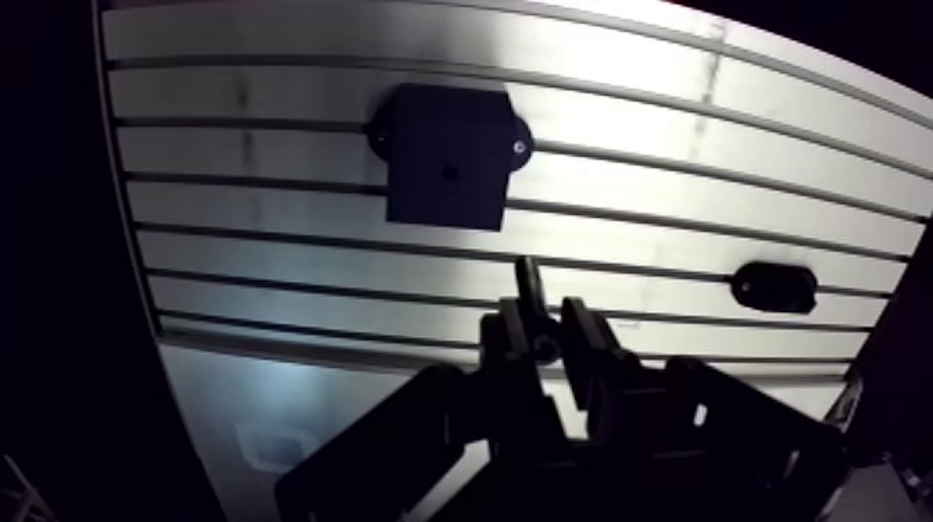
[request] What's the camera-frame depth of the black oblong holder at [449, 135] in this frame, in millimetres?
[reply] 307 millimetres.
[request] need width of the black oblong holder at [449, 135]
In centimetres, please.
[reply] 10.8 centimetres.
